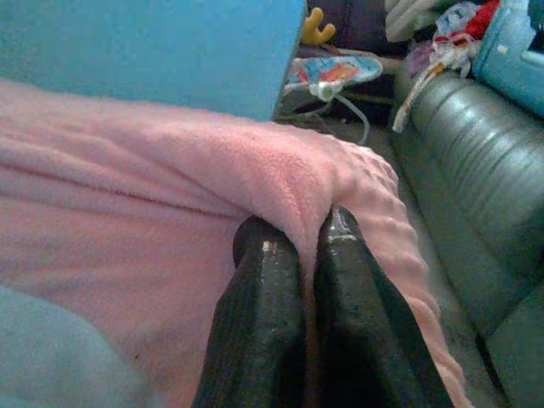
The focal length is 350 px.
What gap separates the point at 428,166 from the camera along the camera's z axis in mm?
936

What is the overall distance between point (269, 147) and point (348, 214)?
0.084ft

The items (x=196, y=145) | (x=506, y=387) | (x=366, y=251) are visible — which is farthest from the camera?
(x=506, y=387)

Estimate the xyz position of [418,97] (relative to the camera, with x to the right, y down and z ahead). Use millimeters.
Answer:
(457, -321, 1067)

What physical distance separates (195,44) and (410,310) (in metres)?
0.332

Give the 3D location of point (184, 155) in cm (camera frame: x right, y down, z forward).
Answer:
(-2.5, -1.3, 9.8)

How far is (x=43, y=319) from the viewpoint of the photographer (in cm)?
8.9

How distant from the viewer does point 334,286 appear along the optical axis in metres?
0.064

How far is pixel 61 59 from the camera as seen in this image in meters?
0.353

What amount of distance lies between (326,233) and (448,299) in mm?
874

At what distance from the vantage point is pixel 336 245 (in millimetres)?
71

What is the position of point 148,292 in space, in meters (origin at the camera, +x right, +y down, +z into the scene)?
(-0.033, 0.025, 0.091)

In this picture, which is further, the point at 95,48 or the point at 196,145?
the point at 95,48

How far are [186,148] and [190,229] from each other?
0.024 m

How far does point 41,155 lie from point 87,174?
0.015m

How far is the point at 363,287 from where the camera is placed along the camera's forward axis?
63mm

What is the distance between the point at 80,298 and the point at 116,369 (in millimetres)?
21

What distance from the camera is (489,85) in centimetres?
86.6

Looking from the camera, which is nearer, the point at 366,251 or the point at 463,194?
the point at 366,251

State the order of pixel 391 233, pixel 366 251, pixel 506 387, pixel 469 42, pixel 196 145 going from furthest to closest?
pixel 469 42, pixel 506 387, pixel 391 233, pixel 196 145, pixel 366 251

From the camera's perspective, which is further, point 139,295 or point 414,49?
point 414,49

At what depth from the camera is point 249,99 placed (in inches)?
13.60

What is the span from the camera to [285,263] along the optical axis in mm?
67
